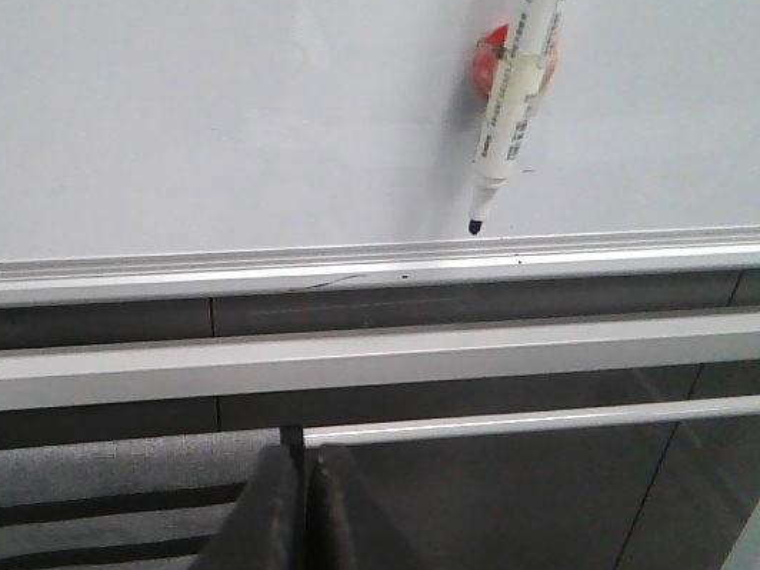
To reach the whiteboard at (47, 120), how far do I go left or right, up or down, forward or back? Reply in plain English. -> Approximately 0.086 m to the left, 0.042 m up and 0.155 m forward.
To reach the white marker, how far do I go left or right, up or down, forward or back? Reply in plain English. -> Approximately 0.073 m to the right, 0.056 m up and 0.142 m forward.
